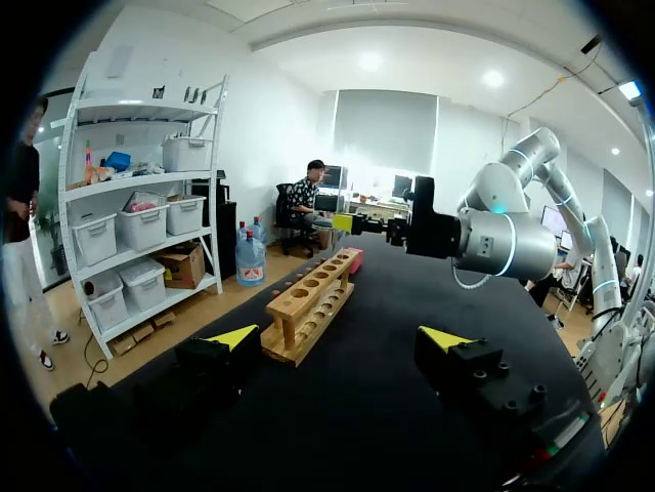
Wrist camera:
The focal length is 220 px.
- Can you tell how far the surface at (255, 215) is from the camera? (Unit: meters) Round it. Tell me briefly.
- The surface at (255, 215) sits about 2.47 m away.
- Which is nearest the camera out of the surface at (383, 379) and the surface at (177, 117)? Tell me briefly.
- The surface at (383, 379), by the look of it.
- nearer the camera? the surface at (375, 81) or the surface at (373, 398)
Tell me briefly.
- The surface at (373, 398) is closer to the camera.
